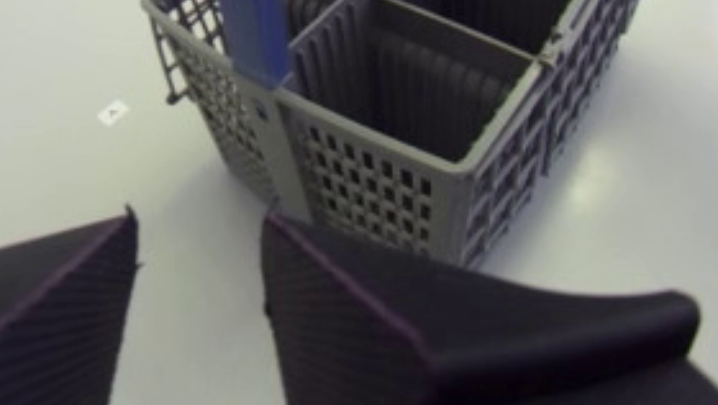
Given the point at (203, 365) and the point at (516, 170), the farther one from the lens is the point at (203, 365).
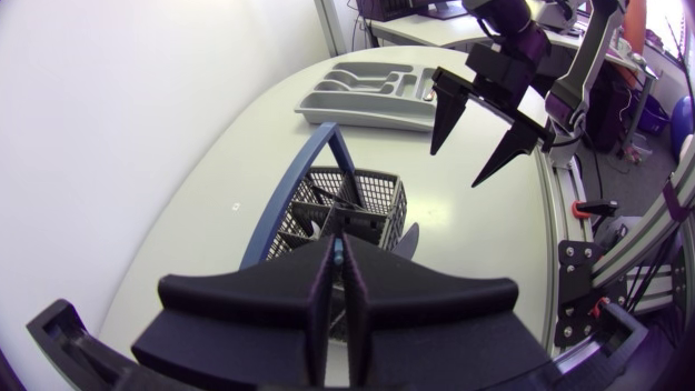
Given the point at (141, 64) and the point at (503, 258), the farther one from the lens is the point at (141, 64).
